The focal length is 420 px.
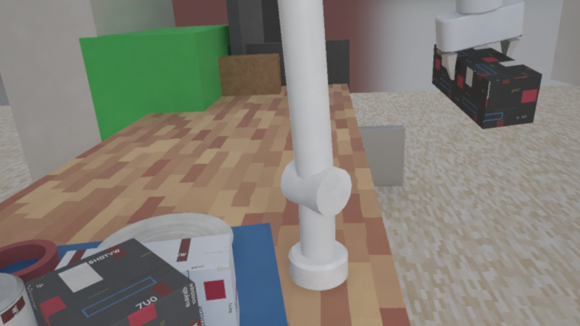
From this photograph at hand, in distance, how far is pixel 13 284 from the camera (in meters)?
0.358

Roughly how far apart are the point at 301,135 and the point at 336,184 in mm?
69

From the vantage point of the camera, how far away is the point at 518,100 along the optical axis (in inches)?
23.47

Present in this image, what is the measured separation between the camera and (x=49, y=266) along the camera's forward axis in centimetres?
55.3

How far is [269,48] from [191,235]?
131.7 cm

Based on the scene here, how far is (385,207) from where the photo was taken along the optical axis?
2.041 meters

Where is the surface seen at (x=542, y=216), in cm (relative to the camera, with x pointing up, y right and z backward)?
(-24.1, 113.3, -187.4)

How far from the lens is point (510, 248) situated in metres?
1.647

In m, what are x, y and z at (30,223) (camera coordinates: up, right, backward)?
(-0.104, -0.441, -0.714)

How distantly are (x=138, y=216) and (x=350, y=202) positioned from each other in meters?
0.364

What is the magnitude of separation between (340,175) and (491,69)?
12.63 inches

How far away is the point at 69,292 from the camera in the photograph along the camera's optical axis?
0.215m

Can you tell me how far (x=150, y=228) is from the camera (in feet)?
2.124

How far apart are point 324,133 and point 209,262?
0.582 ft

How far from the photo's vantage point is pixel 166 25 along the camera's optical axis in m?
2.008

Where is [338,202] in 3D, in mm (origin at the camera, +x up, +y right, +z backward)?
(-45, 55, -478)

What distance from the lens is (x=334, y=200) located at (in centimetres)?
47.2

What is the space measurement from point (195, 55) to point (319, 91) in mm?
1062
